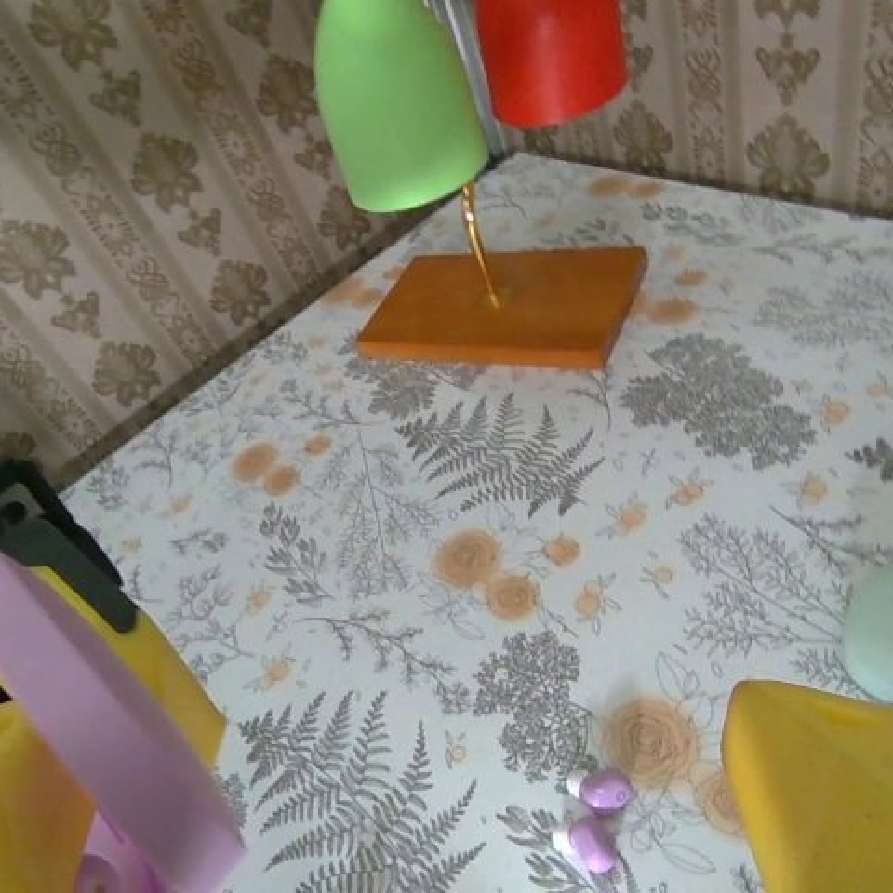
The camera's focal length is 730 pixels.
Prompt: If something is placed just right of the red cup at <549, 56> in the picture, is it on the side of the red cup at <549, 56> that faces the green cup at <397, 103>?
Response: No.

Prompt: A mislabeled point sits on the red cup at <549, 56> although it was supposed to mark the green cup at <397, 103>. Is the mistake an offset to the left or right?
Response: Right.

